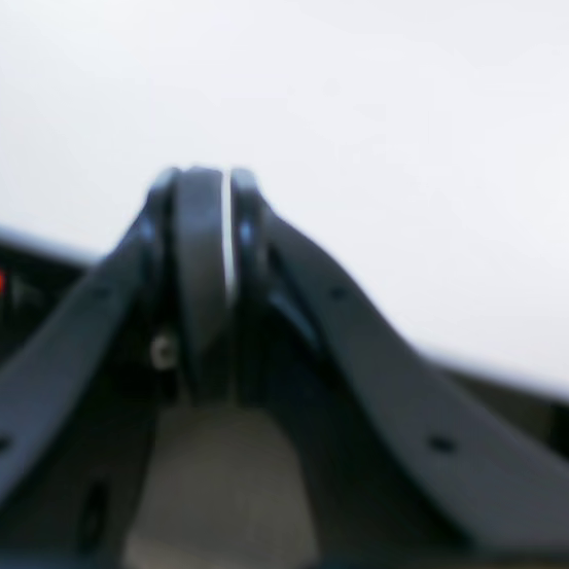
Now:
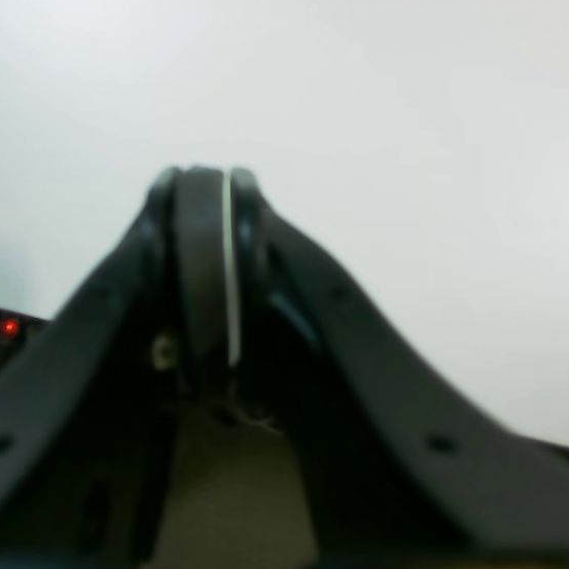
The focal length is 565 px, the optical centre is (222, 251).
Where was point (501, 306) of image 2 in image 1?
[500, 239]
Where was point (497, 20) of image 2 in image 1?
out of view
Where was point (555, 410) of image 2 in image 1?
[547, 346]
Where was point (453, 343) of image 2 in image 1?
[449, 276]
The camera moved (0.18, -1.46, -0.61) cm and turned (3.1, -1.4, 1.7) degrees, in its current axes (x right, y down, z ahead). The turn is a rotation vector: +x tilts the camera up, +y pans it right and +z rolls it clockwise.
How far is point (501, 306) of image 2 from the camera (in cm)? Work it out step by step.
Same point in image 1: (500, 239)
Lens distortion: small
With the camera's turn undone = (500, 239) rotated by (-3.1, 1.4, -1.7) degrees = (517, 261)
Shift in y = 261 − 306 = -45 px
Pixels from centre = 261 − 251 = 10 px
Depth = (focal length × move down − pixels from centre × move ahead) ÷ shift = (565 × (-1.46) − 10 × (-0.61)) ÷ (-45) = (-824.9 − (-6.1)) ÷ (-45) = -818.8 ÷ (-45) = 18.2 cm
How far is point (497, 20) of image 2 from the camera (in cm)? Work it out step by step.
Same point in image 1: out of view, so can't triangulate
Estimated depth ≈ 18.6 cm
